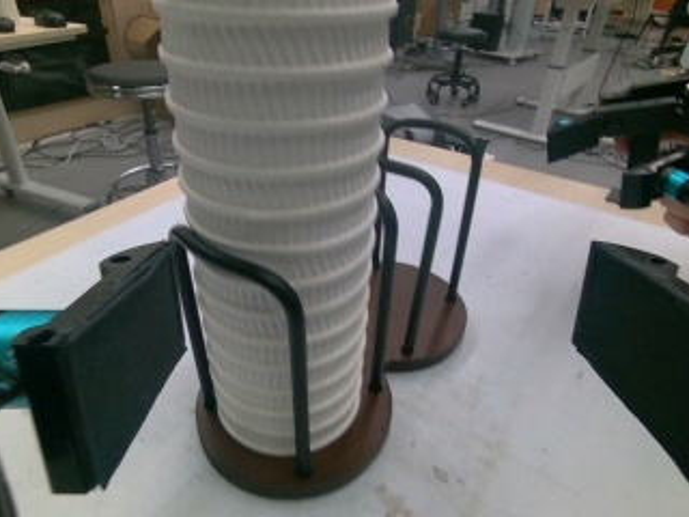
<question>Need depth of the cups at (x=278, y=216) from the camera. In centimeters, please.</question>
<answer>15.4 cm.</answer>
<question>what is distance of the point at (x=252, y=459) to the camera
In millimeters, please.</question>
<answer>225 mm.</answer>
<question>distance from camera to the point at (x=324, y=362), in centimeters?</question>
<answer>20.0 cm.</answer>
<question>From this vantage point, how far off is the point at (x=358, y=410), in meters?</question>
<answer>0.254 m.</answer>
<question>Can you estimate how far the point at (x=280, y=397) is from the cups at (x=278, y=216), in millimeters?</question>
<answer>90 mm.</answer>
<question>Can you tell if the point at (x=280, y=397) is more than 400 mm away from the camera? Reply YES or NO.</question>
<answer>NO.</answer>
